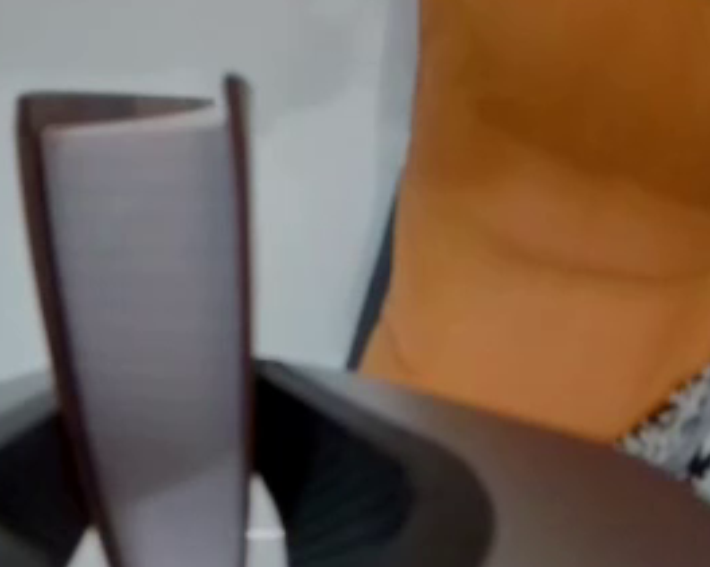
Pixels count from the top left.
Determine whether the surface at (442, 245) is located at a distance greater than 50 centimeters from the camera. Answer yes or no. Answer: no
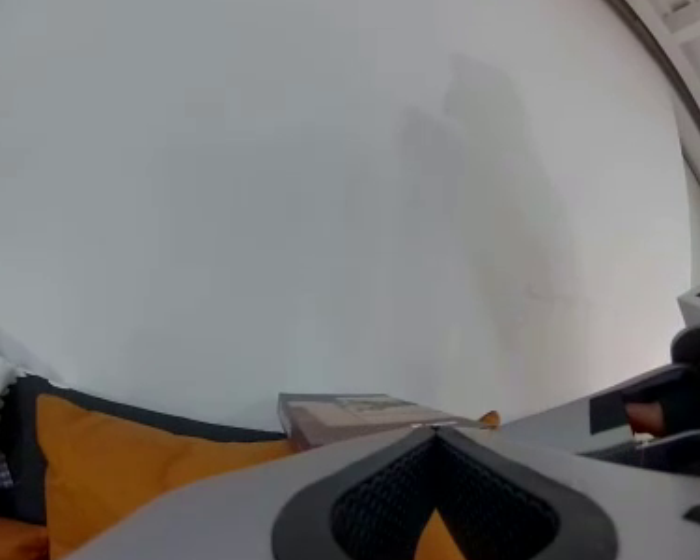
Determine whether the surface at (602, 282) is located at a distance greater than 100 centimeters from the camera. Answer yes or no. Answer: no
